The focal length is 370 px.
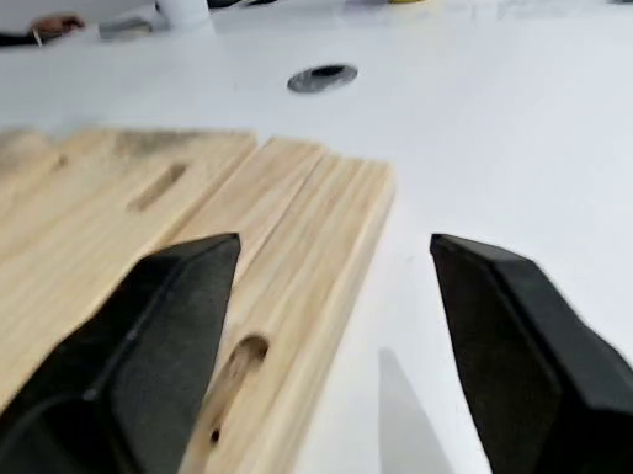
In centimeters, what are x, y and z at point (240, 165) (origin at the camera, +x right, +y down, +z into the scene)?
(-3.7, -3.5, 18.2)

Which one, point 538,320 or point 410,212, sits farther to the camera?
point 410,212

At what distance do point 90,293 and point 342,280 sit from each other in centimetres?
8.6

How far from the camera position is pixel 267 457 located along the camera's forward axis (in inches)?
3.38

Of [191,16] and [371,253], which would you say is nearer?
[371,253]

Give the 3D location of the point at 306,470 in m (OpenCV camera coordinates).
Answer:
(-0.003, 0.061, 0.098)

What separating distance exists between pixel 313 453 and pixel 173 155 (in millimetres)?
156

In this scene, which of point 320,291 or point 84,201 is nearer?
point 320,291

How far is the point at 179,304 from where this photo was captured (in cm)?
6.9

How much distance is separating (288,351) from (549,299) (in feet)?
0.217

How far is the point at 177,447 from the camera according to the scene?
69 millimetres

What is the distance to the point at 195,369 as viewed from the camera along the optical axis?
0.253 ft

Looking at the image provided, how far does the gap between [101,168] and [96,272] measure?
8.5cm

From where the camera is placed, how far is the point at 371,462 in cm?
9.7

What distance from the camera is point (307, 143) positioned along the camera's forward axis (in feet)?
0.625

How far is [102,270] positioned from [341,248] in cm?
8.7

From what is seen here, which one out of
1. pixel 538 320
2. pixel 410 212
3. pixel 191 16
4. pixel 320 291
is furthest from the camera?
pixel 191 16

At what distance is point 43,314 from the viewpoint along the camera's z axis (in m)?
0.125

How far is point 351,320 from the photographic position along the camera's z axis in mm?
130

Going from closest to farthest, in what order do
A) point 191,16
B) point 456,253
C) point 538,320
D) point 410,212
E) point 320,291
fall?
point 538,320 < point 456,253 < point 320,291 < point 410,212 < point 191,16

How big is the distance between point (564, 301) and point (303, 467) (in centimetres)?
7.6

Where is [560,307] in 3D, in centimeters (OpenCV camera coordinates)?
(4.0, 1.1, 6.1)

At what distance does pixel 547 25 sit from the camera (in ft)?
1.083
